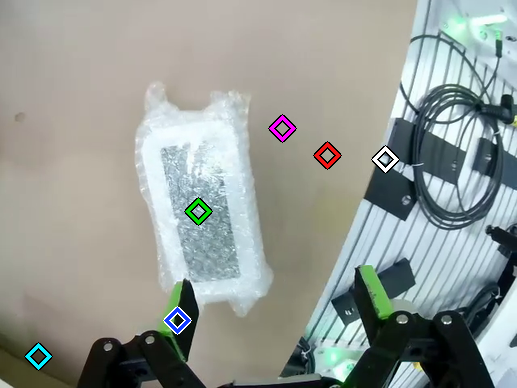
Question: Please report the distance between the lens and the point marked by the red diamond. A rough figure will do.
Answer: around 257 millimeters

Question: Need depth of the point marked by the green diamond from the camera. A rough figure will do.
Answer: around 205 millimeters

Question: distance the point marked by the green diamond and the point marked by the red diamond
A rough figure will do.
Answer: around 126 millimeters

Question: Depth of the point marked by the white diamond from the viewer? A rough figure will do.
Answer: around 394 millimeters

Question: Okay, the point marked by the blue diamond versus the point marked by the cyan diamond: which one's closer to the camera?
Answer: the point marked by the blue diamond

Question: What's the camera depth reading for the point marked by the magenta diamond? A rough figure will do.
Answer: around 245 millimeters

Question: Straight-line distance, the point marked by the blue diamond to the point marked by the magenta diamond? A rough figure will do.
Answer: around 185 millimeters

